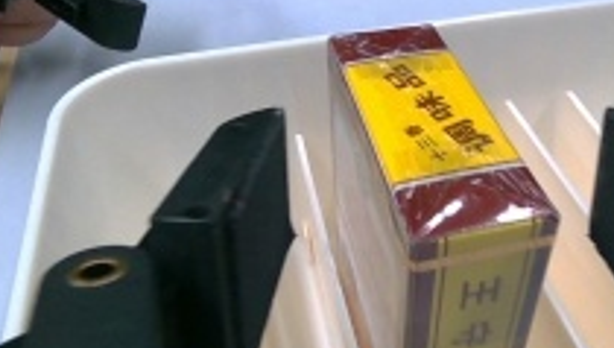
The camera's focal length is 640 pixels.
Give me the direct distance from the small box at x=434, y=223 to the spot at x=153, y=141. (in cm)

13.6 cm.

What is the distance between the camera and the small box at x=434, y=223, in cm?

9.2 cm.

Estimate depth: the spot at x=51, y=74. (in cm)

37.5 cm.

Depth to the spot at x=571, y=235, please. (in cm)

18.2 cm.

